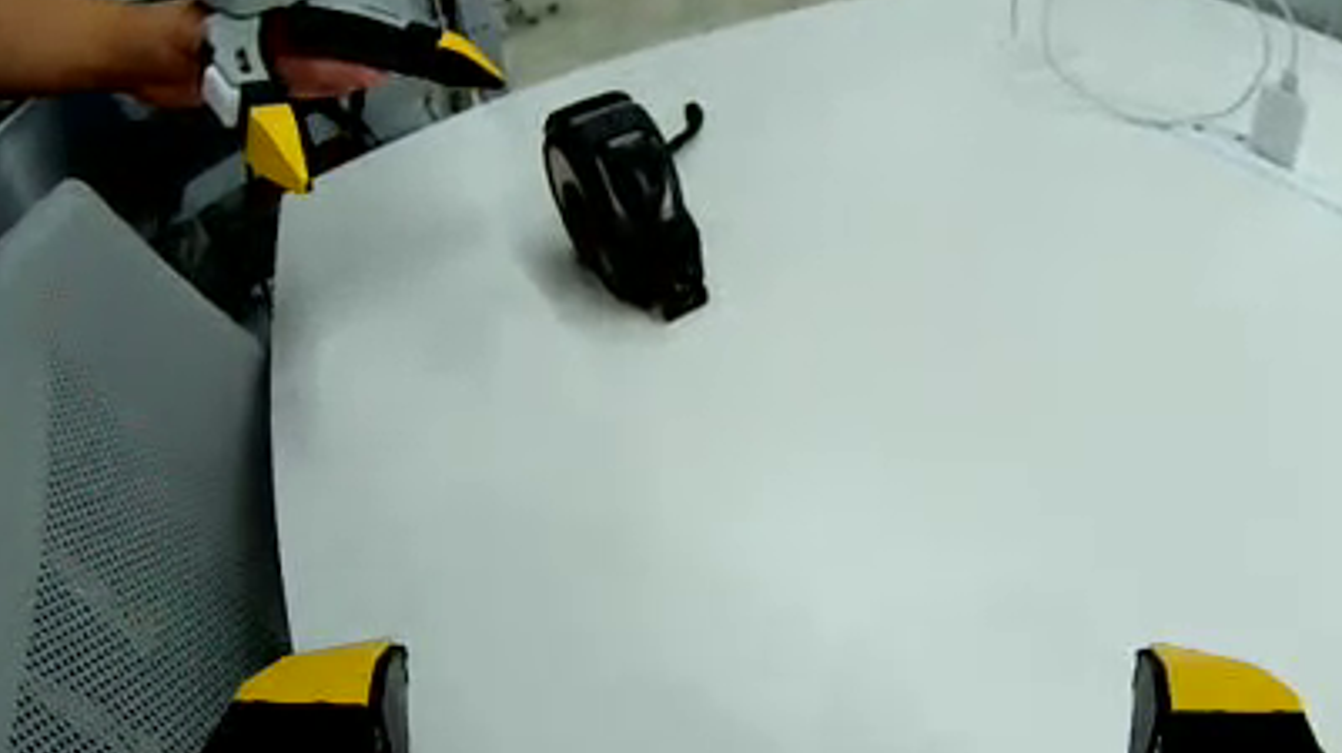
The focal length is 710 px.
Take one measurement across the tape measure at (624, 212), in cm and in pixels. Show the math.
Real size ≈ 9.7 cm
Opposite edges: (620, 91), (628, 302)
Apparent size = √((628 − 620)² + (302 − 91)²) = 211 px
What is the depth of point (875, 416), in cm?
25.4
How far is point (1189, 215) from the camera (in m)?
0.34
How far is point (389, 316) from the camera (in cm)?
33.5
